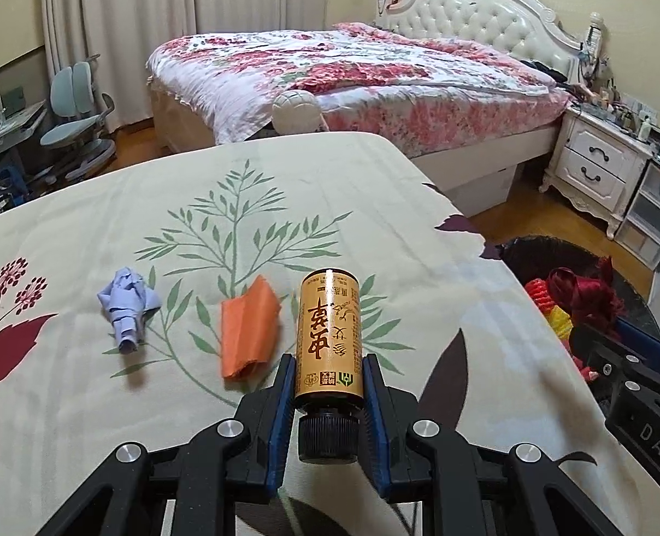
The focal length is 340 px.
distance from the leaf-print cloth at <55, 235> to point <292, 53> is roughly 41.5 inches
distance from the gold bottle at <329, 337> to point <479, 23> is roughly 103.3 inches
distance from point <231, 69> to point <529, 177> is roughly 69.8 inches
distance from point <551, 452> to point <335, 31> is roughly 104.9 inches
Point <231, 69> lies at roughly 32.8 inches from the camera.
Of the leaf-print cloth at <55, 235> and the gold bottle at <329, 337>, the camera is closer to the gold bottle.
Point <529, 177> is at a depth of 69.5 inches.
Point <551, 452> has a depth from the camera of 5.4 inches.
